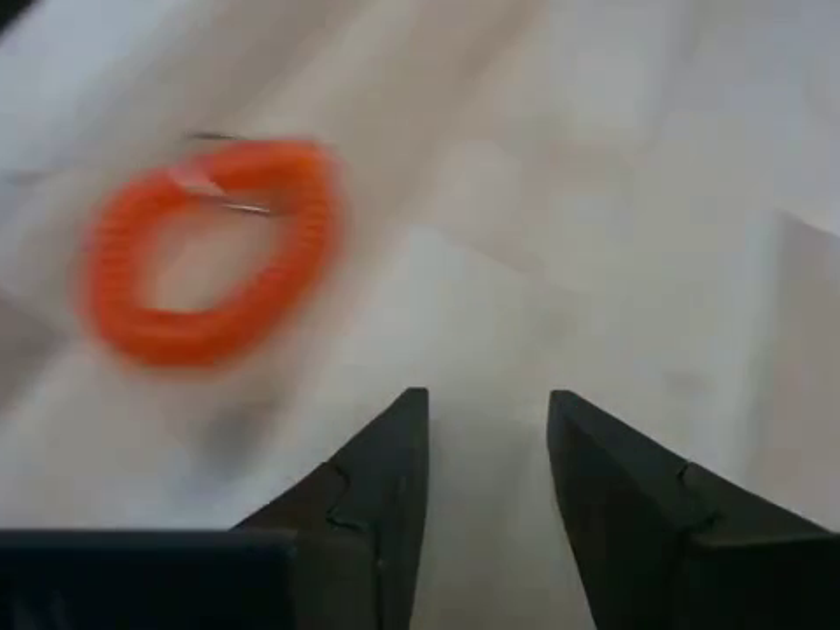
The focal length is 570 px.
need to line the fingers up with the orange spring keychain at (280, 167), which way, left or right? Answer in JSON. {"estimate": "left"}
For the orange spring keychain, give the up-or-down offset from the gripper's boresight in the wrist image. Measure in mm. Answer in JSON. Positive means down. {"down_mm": -44}
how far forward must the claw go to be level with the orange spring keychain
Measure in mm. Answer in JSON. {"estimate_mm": 35}
